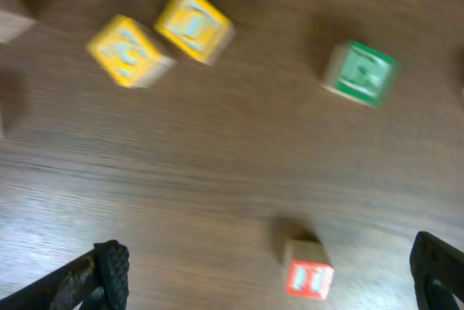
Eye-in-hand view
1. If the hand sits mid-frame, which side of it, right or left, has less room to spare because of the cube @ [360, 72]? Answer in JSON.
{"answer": "right"}
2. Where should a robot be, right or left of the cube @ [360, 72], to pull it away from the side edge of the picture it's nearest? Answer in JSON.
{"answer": "left"}
